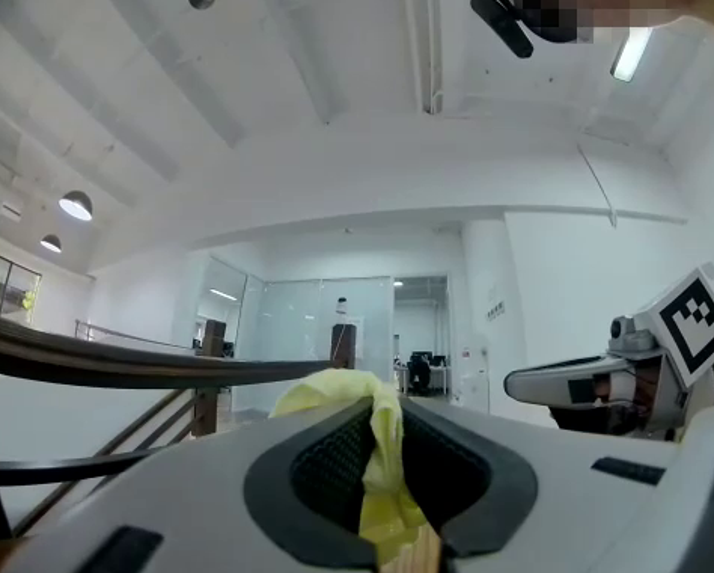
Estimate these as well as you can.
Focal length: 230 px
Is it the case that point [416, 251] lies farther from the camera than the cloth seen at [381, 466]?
Yes.
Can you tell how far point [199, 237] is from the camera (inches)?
98.0 inches.
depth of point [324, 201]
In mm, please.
2039 millimetres.
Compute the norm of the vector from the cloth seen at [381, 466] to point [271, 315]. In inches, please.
182.2 inches.
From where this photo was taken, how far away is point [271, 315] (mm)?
4377 millimetres.
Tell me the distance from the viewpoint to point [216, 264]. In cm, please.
368.0 centimetres.
